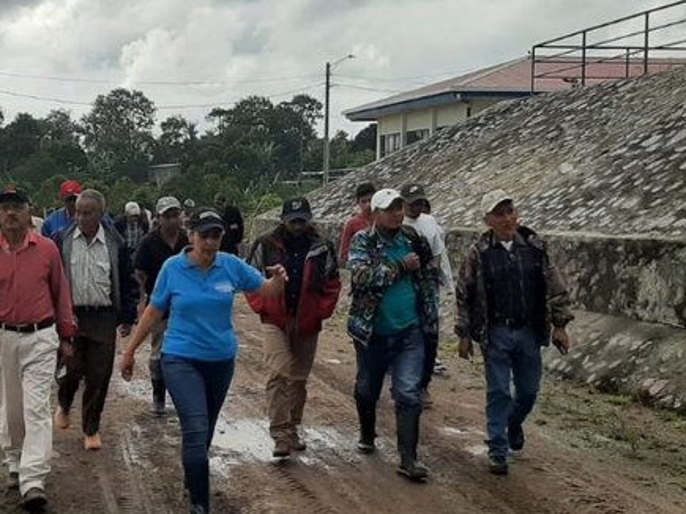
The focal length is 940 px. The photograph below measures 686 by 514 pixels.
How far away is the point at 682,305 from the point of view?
9037mm

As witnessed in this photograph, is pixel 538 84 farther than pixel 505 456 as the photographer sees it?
Yes

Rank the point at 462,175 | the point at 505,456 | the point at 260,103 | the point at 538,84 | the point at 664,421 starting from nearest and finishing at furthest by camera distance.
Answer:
the point at 505,456
the point at 664,421
the point at 462,175
the point at 538,84
the point at 260,103

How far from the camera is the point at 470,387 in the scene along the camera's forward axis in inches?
379

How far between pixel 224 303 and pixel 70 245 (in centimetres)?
192

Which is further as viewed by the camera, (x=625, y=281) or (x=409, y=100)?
(x=409, y=100)

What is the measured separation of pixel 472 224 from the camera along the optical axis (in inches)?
572

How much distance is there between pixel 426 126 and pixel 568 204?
19999mm

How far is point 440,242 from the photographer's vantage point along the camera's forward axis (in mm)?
8740

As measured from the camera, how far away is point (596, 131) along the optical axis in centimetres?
1594

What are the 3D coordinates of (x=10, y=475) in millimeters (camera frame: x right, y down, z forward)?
(-2171, 1431, 5985)

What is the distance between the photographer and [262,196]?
36366 millimetres

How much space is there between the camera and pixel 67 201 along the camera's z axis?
24.9ft

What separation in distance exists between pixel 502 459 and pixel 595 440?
1258 millimetres

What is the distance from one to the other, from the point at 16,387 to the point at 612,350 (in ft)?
19.6

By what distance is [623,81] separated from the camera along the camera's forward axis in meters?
18.0

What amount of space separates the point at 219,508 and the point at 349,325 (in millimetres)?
1672

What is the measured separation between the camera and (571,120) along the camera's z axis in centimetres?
1759

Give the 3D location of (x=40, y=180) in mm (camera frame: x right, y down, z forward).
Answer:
(-14857, -3774, 45261)

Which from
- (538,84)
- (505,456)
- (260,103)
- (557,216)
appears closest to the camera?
(505,456)

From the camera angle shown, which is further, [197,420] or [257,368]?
[257,368]

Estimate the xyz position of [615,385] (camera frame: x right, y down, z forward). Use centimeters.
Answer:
(252, 120, 911)

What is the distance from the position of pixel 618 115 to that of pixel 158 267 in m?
10.1
